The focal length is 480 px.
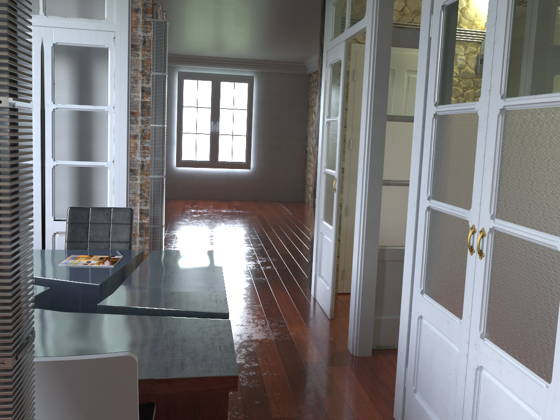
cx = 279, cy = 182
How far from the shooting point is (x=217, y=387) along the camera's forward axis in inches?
62.7

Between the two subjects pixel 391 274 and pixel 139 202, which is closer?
pixel 391 274

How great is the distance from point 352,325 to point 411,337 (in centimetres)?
91

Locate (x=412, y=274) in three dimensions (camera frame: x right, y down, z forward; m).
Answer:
(0.65, 0.45, 2.38)

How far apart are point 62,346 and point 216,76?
885 cm

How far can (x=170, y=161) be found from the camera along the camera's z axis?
1026 cm

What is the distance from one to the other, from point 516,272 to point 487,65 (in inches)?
29.9

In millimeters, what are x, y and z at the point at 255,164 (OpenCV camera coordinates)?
(-531, -393, 10557)

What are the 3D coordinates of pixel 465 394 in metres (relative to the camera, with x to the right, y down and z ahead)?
(0.73, 0.83, 1.90)

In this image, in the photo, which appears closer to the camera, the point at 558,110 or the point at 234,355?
the point at 558,110

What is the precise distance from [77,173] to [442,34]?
10.3 ft

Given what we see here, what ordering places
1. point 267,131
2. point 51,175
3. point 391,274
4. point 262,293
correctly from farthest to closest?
point 267,131 > point 262,293 > point 51,175 > point 391,274

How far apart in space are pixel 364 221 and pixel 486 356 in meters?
1.46

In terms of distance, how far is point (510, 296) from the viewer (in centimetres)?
167

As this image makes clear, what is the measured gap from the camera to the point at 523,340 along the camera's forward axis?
160 cm

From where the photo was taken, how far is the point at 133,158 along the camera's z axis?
3789mm

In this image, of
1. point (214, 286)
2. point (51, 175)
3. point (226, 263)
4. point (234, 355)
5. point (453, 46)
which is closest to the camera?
point (234, 355)

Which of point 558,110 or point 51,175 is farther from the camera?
point 51,175

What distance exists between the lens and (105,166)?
3.77 m

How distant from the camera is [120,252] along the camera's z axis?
311cm

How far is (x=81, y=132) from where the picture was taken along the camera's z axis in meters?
4.05

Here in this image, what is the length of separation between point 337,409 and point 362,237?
106 cm

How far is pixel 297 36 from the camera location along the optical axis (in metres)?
7.59
